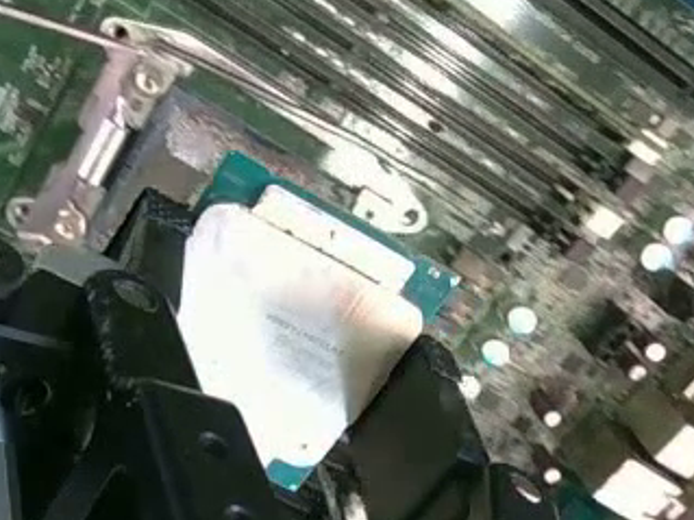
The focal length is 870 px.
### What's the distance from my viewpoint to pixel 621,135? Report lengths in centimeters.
24.7cm.

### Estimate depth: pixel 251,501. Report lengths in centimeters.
8.2cm.

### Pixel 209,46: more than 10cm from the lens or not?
Yes.

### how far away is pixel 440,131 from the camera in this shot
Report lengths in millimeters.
247mm.

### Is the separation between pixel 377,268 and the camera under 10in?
Yes.

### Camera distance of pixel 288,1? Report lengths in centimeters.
22.6cm.

